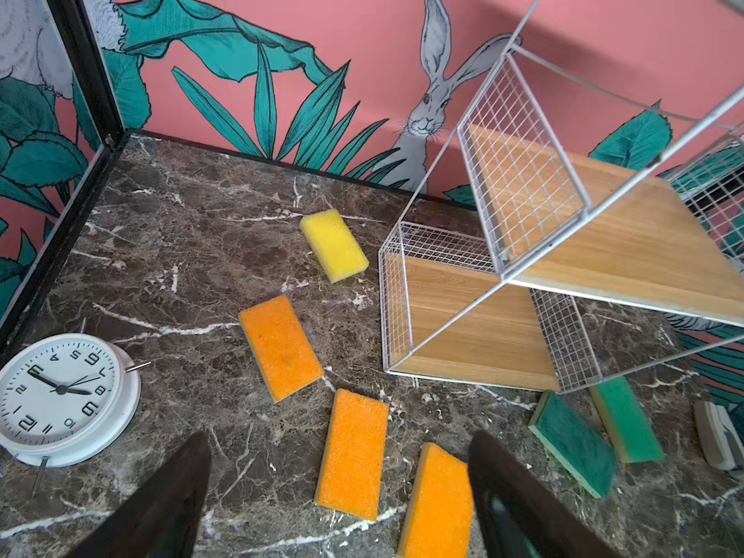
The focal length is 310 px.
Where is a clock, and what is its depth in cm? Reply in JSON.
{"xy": [62, 398], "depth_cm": 29.6}
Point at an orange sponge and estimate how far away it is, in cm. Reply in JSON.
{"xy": [347, 491], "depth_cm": 34.2}
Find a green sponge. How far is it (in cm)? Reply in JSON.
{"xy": [567, 436], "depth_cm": 45.1}
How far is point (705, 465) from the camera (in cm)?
51.6
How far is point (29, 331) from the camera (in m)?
0.351
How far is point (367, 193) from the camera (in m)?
0.618
